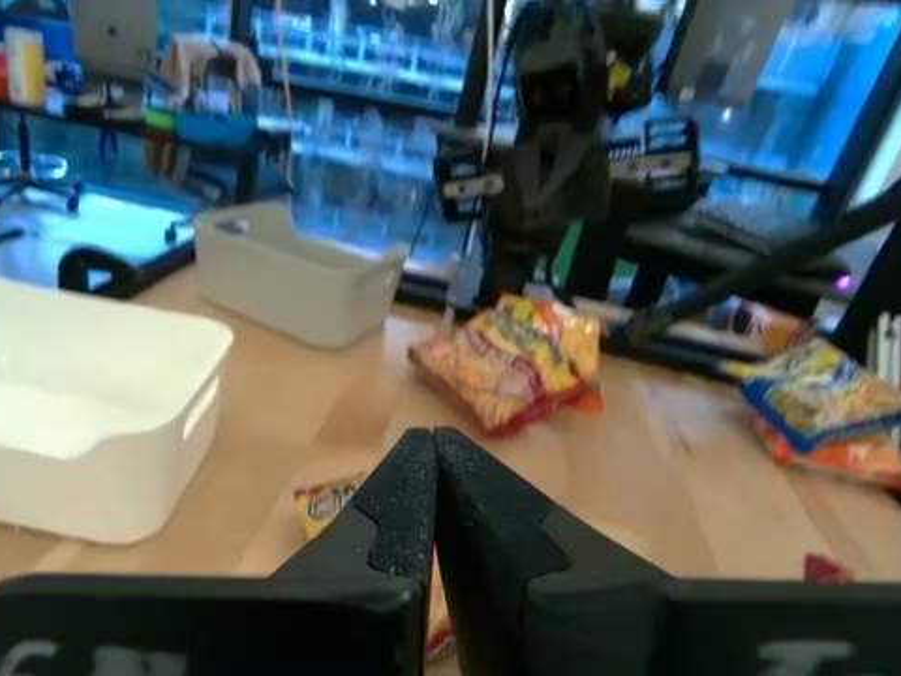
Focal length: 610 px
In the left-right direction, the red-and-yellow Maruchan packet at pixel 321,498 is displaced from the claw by 1.6 inches left.
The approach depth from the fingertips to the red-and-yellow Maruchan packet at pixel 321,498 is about 8.0 inches.
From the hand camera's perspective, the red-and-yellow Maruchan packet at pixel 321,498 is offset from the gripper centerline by 5.9 inches down.
